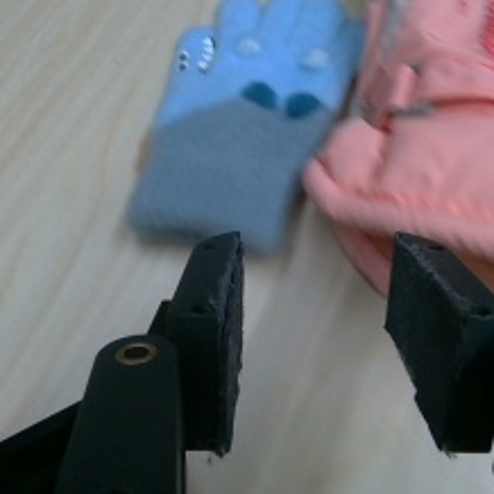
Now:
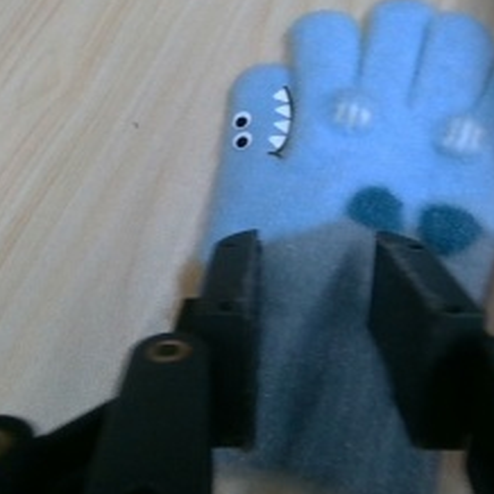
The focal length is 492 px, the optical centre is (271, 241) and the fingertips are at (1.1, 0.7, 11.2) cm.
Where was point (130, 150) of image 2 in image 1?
[112, 76]
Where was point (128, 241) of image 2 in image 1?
[108, 127]
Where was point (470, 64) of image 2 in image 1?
[327, 22]
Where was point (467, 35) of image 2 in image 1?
[328, 7]
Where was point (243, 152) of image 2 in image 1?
[183, 72]
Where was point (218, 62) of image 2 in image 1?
[172, 25]
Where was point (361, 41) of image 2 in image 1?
[261, 11]
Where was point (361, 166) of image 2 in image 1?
[252, 73]
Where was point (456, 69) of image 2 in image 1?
[317, 24]
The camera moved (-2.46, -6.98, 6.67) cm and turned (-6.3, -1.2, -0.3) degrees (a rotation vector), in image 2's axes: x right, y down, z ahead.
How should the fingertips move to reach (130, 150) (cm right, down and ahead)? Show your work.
Match in image 1: (112, 76)
Lens distortion: small
Corrected for the turn = (112, 76) rotated by (6.3, 1.2, 0.3) degrees = (118, 14)
Parallax in y = 14 - 150 = -136 px
Pixels from centre = 14 - 241 = -227 px
Depth = (focal length * move down - pixels from centre * move ahead) / parallax = (492 * (-6.98) - (-227) * 6.67) / (-136) = (-3434.16 - (-1514.09)) / (-136) = -1920.07 / (-136) = 14.1 cm
Right of the camera = (x - centre x) * depth / focal length = (130 - 271) * 14.1 / 492 = -4.0 cm
Down from the camera = (y - centre y) * depth / focal length = (150 - 241) * 14.1 / 492 = -2.6 cm
From the fingertips = (right, down, depth) - fingertips = (-4.0, -2.6, 14.1) - (1.1, 0.7, 11.2) = (-5.1, -3.3, 2.9) cm
Between the fingers? no
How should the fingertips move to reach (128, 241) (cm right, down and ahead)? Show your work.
Match in image 1: (108, 127)
Lens distortion: small
Corrected for the turn = (108, 127) rotated by (6.3, 1.2, 0.3) degrees = (115, 68)
Parallax in y = 68 - 241 = -173 px
Pixels from centre = 68 - 241 = -173 px
Depth = (focal length * move down - pixels from centre * move ahead) / parallax = (492 * (-6.98) - (-173) * 6.67) / (-173) = (-3434.16 - (-1153.91)) / (-173) = -2280.25 / (-173) = 13.2 cm
Right of the camera = (x - centre x) * depth / focal length = (128 - 271) * 13.2 / 492 = -3.8 cm
Down from the camera = (y - centre y) * depth / focal length = (241 - 241) * 13.2 / 492 = 0.0 cm
From the fingertips = (right, down, depth) - fingertips = (-3.8, 0.0, 13.2) - (1.1, 0.7, 11.2) = (-4.9, -0.7, 2.0) cm
Between the fingers? no
